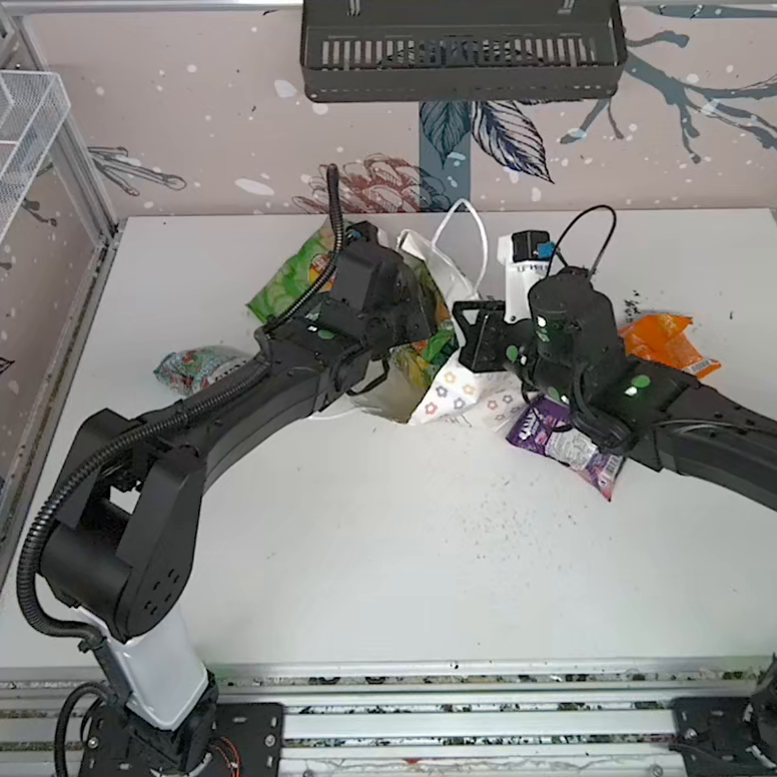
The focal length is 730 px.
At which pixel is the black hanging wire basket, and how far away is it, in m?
(353, 52), 0.948 m
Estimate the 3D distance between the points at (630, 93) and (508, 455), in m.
0.559
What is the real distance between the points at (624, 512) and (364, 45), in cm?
68.0
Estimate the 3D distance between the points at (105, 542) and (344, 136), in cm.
79.1
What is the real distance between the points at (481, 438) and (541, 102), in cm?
51.5
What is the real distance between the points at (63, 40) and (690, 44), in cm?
87.9
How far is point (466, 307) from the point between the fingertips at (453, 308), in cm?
3.0
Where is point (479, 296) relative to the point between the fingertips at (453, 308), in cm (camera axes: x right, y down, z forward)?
2.7, -1.4, -2.3
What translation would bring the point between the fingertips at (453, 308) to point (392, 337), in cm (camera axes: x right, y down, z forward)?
-6.7, 3.0, -3.1
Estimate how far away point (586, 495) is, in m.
0.919
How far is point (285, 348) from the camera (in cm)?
65.8
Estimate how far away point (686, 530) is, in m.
0.883
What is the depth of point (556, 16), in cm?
94.8
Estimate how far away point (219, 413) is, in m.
0.537
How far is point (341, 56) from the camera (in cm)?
94.8
